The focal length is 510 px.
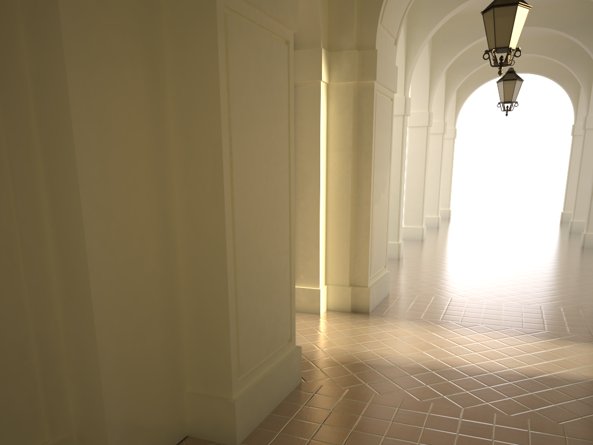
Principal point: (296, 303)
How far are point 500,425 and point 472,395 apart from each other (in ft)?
2.14

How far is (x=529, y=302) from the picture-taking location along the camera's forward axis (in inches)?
355

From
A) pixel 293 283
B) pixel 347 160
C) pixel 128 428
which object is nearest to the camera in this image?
pixel 128 428

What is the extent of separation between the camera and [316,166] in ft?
25.6

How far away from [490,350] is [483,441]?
8.01 feet

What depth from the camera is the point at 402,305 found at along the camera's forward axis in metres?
8.88

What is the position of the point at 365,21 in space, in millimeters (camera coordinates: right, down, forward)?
(1010, -4108, 7399)

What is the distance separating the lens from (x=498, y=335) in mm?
7240

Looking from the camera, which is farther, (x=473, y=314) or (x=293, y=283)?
(x=473, y=314)

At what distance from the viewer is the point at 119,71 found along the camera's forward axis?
3380 mm

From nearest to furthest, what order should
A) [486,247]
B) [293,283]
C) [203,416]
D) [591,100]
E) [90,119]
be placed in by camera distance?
1. [90,119]
2. [203,416]
3. [293,283]
4. [486,247]
5. [591,100]

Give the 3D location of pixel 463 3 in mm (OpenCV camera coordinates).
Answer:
(3748, -6733, 11378)

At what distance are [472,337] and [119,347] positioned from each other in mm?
5172

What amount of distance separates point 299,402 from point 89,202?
291cm

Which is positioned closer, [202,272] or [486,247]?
[202,272]

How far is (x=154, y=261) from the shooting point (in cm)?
391

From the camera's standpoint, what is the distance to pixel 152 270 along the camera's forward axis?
153 inches

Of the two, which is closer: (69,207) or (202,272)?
(69,207)

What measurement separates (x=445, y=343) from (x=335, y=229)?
260cm

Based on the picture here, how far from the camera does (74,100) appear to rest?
307 cm

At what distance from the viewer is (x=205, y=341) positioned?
14.1 feet

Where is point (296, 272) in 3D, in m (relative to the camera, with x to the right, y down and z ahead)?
(0.00, -0.51, 8.35)

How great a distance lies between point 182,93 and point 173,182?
0.66 m
